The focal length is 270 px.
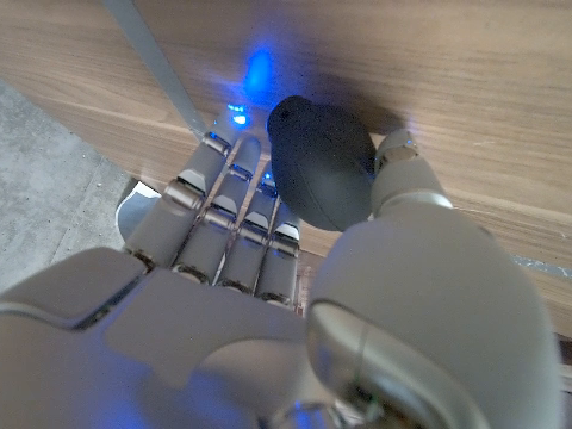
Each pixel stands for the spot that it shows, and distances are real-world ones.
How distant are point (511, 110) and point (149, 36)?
0.164 metres

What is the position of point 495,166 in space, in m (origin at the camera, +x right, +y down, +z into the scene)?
(0.102, -0.022, 0.147)

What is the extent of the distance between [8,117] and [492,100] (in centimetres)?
40.8

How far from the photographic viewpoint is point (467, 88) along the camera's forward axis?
0.112 metres

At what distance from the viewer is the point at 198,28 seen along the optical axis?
119 millimetres

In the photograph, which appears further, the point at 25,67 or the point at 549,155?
the point at 25,67

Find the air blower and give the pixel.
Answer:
[319,161]

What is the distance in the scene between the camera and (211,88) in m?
0.156

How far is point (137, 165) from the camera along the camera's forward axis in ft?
1.167

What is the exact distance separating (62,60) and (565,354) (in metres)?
0.685

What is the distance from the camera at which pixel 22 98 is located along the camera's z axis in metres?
0.264

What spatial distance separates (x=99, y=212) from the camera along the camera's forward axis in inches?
15.88

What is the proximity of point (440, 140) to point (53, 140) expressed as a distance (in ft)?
1.338

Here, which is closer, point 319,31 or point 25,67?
point 319,31

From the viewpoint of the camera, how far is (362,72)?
11.7 centimetres

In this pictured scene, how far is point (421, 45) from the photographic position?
0.333 feet

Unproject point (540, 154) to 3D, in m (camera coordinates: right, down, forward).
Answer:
(0.109, -0.024, 0.132)

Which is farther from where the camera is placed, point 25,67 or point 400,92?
point 25,67
